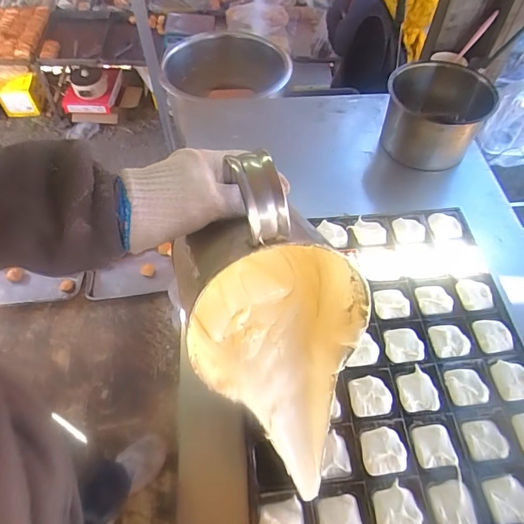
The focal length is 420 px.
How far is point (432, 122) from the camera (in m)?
0.743
